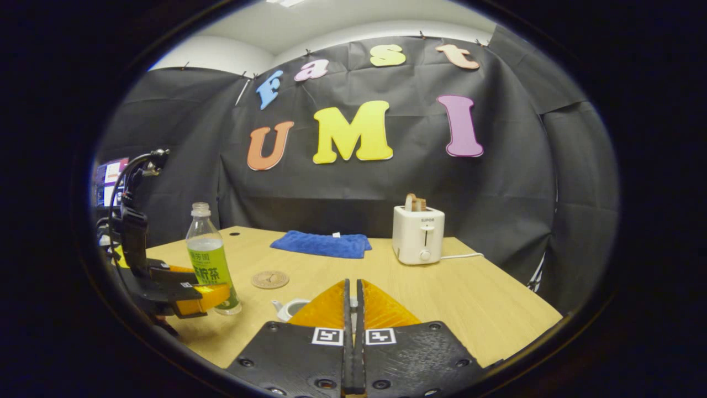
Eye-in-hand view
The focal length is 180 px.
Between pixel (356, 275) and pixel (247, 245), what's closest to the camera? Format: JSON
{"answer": "pixel (356, 275)"}
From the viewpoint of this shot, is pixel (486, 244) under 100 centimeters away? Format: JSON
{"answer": true}
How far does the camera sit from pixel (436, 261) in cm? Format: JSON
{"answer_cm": 43.2}
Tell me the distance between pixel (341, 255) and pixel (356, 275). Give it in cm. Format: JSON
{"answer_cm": 13.8}
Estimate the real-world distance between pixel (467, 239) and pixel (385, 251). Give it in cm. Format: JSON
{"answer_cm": 35.6}
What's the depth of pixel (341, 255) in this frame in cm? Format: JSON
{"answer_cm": 52.6}
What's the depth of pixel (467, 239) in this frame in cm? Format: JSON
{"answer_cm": 60.3}
